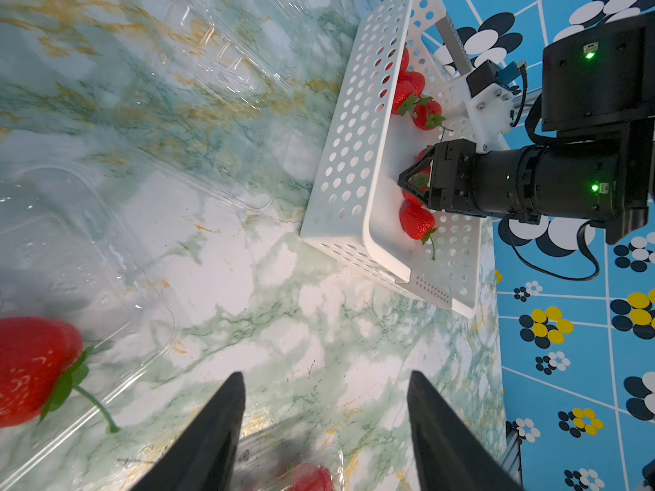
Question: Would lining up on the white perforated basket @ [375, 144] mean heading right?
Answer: yes

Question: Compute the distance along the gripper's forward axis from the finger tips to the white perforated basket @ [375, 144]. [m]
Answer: 0.151

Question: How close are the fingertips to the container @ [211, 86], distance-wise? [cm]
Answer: 20.1

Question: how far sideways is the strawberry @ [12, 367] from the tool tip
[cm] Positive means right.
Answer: -12.2

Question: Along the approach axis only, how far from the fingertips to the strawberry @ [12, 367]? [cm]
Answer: 1.2

